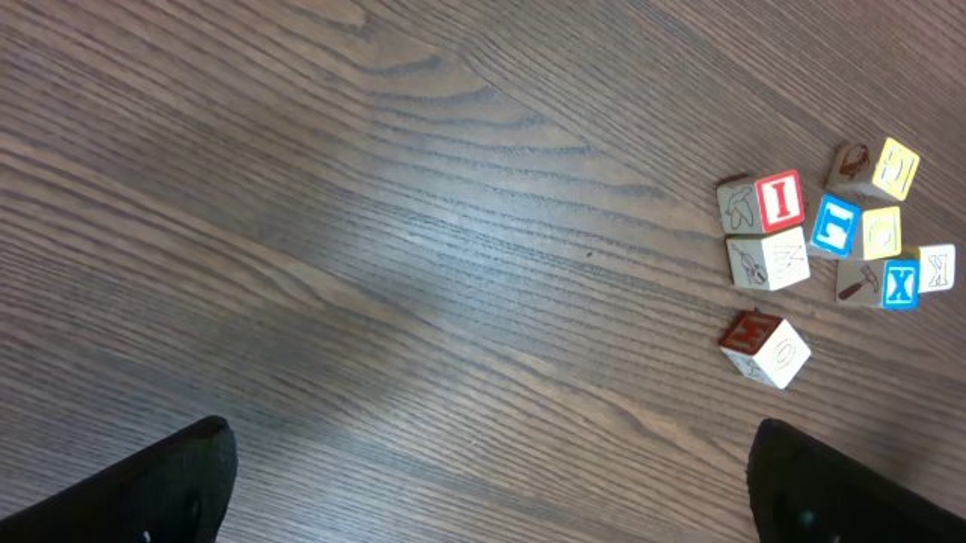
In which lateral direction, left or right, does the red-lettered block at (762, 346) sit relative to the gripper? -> right
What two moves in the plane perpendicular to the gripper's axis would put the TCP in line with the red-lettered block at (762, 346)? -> right: 15.8 cm, then down: 8.6 cm
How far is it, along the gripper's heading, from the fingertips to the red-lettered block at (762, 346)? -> 15.9 cm
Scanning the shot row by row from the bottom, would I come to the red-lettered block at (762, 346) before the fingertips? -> no
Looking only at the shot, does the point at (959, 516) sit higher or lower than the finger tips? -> lower
